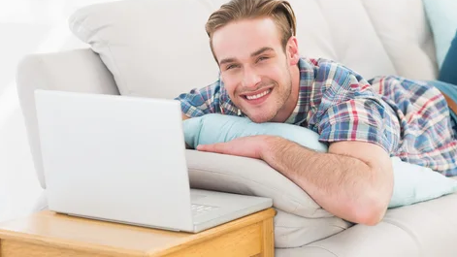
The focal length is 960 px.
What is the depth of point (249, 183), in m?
2.045
